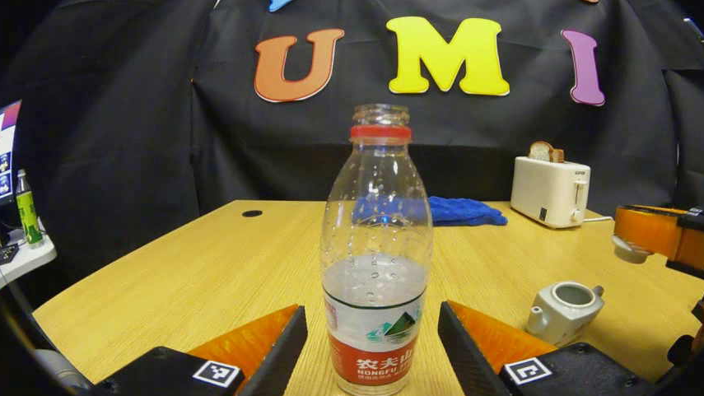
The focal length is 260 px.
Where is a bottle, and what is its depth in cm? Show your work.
Pixel: (375, 240)
Edge pixels: (320, 251), (431, 251)
Size in the image = 431 - 320 = 111 px
Physical size: about 5.1 cm
Distance = focal length * physical size / size in the image = 260 * 5.1 / 111 = 11.9 cm
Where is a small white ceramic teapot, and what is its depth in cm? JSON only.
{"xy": [566, 306], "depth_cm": 15.3}
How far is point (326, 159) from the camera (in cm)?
70.9
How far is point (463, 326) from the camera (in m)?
0.112
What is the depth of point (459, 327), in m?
0.111
